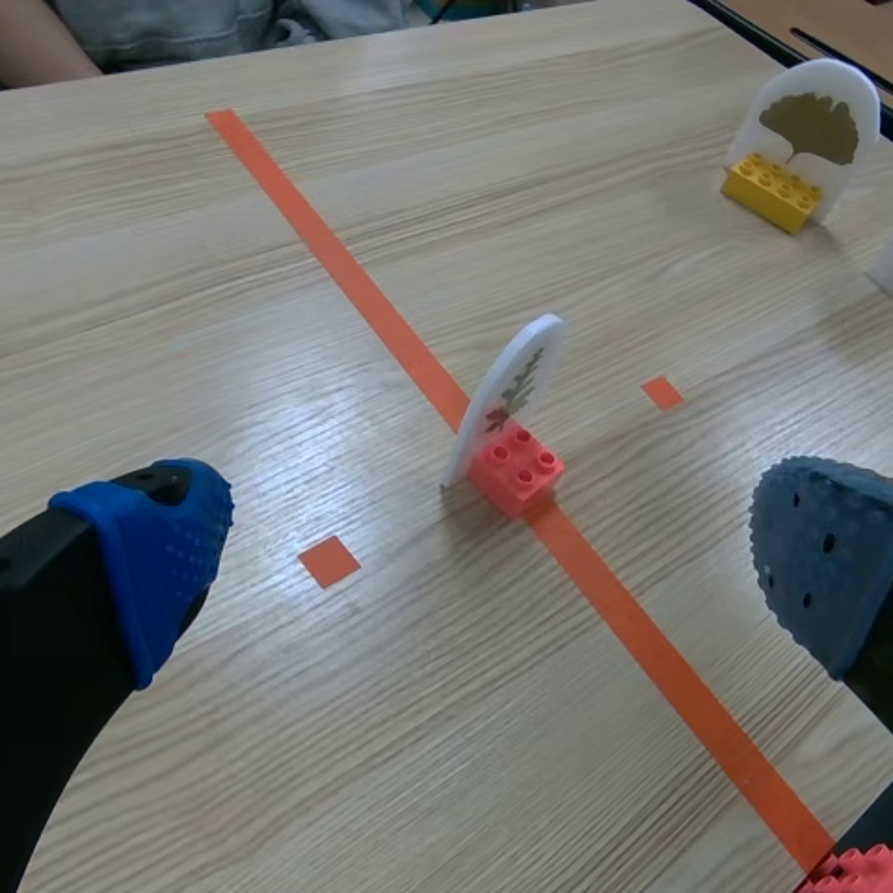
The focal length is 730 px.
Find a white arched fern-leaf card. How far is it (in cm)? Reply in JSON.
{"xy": [510, 393], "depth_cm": 31.5}
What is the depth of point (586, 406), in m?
0.399
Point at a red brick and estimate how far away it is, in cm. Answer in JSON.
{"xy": [516, 467], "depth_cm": 34.3}
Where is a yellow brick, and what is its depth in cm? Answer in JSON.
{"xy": [771, 188], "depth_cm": 52.8}
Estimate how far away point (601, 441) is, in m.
0.387
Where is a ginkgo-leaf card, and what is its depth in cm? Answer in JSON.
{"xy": [806, 118], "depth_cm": 51.3}
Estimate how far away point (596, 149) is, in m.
0.550
